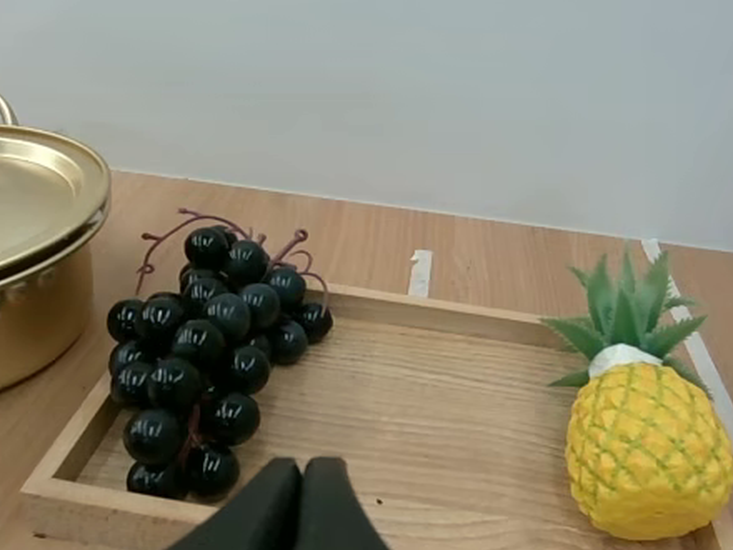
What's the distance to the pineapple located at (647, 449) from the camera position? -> Approximately 21.6 centimetres
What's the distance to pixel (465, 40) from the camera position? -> Approximately 42.0 centimetres
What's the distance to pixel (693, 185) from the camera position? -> Approximately 44.9 centimetres
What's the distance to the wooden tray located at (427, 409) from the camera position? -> Approximately 29.8 centimetres
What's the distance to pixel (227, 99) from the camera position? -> Approximately 46.3 centimetres
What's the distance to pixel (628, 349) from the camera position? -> Approximately 26.4 centimetres
